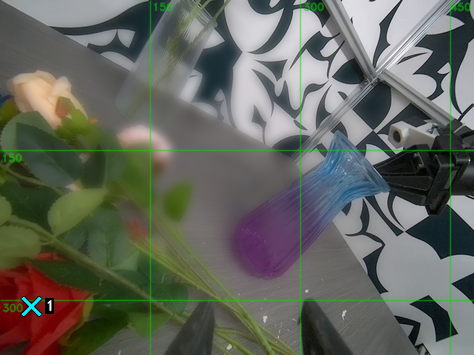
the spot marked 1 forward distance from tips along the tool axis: 0.023 m
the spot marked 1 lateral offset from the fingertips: Left by 0.126 m
